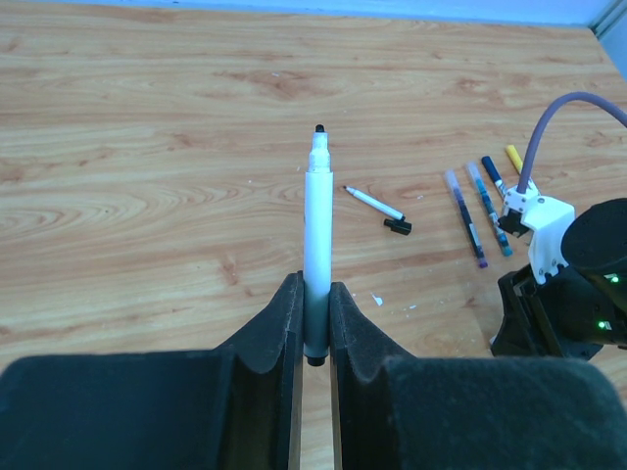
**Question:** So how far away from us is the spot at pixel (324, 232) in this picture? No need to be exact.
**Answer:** Roughly 13 cm from the viewpoint.

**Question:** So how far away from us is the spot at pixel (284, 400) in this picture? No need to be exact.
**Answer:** Roughly 8 cm from the viewpoint.

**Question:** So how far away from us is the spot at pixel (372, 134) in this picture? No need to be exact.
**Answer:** Roughly 54 cm from the viewpoint.

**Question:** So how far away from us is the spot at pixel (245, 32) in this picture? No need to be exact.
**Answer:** Roughly 57 cm from the viewpoint.

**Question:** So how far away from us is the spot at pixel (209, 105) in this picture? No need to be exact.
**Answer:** Roughly 50 cm from the viewpoint.

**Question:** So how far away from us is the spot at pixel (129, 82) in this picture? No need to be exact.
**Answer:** Roughly 49 cm from the viewpoint.

